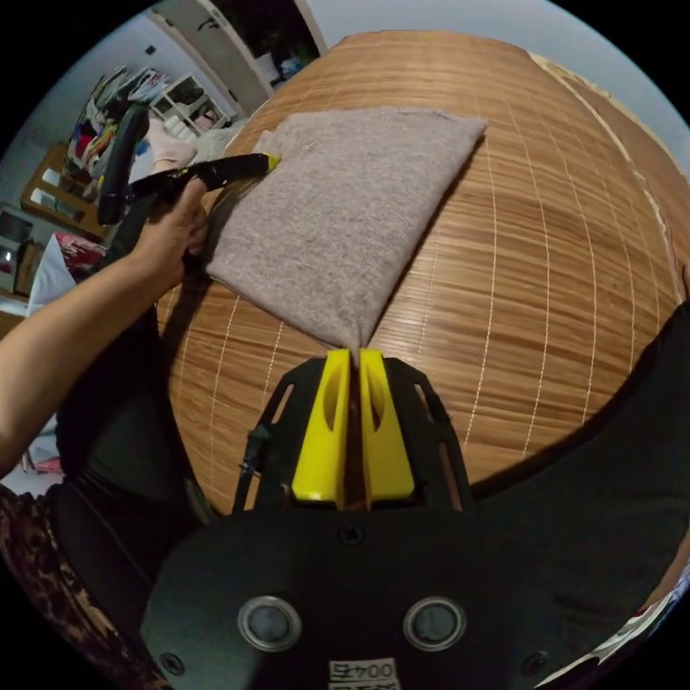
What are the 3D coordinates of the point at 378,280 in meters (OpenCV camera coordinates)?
(0.031, -0.060, 0.207)

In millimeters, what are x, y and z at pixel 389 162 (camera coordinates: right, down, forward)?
(49, -217, 217)

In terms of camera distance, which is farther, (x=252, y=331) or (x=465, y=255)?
(x=252, y=331)

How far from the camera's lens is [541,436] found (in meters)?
0.159

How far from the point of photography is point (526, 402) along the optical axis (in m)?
0.170

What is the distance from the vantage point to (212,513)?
0.821 ft

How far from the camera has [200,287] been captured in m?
0.298

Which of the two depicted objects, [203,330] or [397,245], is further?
[203,330]

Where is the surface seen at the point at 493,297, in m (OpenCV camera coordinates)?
(0.147, -0.050, 0.193)

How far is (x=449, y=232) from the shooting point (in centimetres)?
21.5

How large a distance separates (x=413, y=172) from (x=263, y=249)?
0.192 metres

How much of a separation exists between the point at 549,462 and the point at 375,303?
24.5 centimetres

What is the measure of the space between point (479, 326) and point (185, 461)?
43.3 cm

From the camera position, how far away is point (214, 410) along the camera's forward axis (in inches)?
10.31

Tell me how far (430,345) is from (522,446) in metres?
0.140

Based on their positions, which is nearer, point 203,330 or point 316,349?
point 316,349

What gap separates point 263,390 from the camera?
0.802 ft

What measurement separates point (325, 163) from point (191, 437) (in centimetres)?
41.6

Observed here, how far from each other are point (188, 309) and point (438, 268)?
34.3cm

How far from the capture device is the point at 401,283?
8.72 inches

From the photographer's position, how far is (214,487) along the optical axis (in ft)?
0.833
